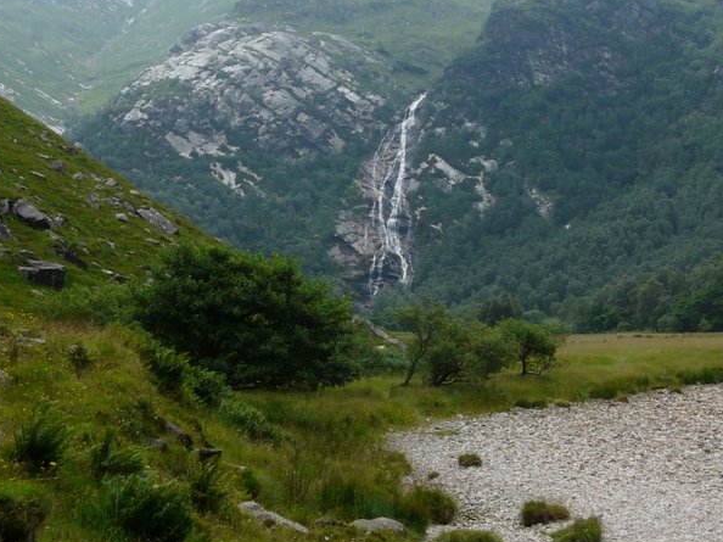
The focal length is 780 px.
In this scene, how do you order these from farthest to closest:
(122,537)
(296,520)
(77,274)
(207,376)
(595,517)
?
(77,274) → (207,376) → (595,517) → (296,520) → (122,537)

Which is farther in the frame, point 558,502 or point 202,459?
point 558,502

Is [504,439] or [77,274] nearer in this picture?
[504,439]

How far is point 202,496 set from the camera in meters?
16.5

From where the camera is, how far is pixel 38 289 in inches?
2003

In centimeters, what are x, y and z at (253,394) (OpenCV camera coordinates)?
(-488, 565, 3761)

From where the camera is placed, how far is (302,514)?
66.0 feet

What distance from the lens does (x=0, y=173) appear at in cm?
6466

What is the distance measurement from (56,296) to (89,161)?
4236 cm

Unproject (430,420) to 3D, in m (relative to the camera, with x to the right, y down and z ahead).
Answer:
(3.92, 8.26, 43.76)

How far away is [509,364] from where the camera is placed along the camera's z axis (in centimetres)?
5597

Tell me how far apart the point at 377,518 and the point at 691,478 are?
1276 cm

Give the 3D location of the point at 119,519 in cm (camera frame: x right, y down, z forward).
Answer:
(-376, 390, 1323)

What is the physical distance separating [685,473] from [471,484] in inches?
318

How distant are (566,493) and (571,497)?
1.68 feet

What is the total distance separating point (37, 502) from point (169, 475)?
6.35m

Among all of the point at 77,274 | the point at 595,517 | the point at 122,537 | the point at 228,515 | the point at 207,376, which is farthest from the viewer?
the point at 77,274

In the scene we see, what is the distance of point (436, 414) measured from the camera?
45344 mm

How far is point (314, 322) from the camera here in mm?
39239

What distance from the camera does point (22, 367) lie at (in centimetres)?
1903

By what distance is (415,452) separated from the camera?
1386 inches

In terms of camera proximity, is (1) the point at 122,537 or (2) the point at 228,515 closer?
(1) the point at 122,537

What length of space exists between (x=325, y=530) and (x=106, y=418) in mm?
5567
